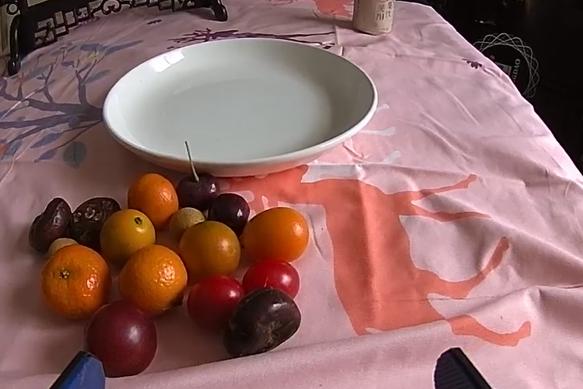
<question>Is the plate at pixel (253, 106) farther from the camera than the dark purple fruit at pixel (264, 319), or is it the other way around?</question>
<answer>The plate.</answer>
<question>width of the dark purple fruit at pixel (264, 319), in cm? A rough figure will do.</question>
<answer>3 centimeters.</answer>
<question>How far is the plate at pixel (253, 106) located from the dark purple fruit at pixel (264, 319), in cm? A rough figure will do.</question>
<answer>25 centimeters.</answer>
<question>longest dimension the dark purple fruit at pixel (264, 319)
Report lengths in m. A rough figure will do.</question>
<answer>0.04 meters.</answer>
